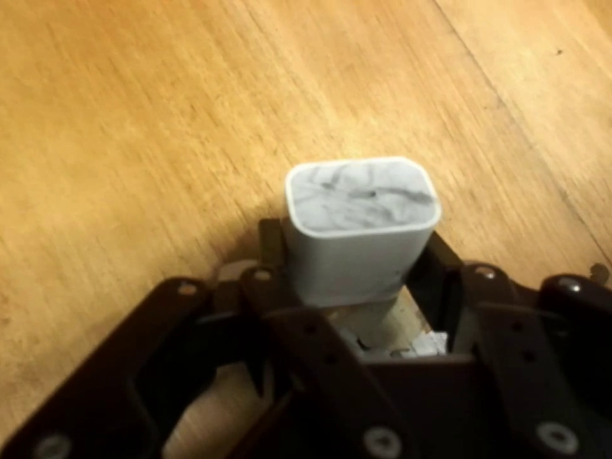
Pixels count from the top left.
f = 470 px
### how far behind the spot at pixel x=128, y=371, depth-wise, is the spot at pixel x=585, y=85?
It's 184 mm farther away.

### Q: distance between the spot at pixel x=348, y=139 and the spot at pixel x=155, y=120?
Close to 93 mm.

### What distance separates the spot at pixel x=155, y=120 from the camera?
Around 215 mm.

### Estimate the camera's range to the spot at pixel x=312, y=294.
The camera is 151 mm from the spot at pixel x=312, y=294.

### What depth does the camera see the spot at pixel x=348, y=139 at?
Somewhere near 233 mm.

### Checking: how far is the spot at pixel x=218, y=401 from my camera right now?
185 mm or so.

### What's the z-distance of the spot at pixel x=2, y=182 from the camera?
It's 194 mm away.

